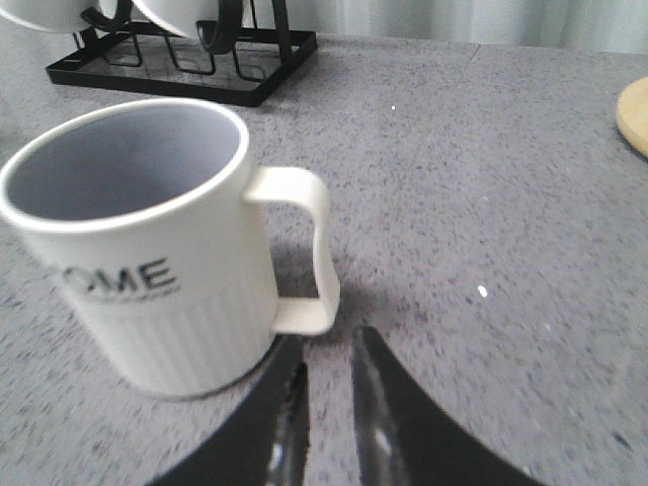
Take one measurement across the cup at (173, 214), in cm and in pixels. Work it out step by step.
Physical size ≈ 11.1 cm
Edges: (95, 111), (270, 343)
Size in the image = √((270 − 95)² + (343 − 111)²) = 291 px
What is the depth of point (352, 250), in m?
0.253
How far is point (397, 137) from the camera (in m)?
0.337
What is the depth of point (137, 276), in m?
0.148
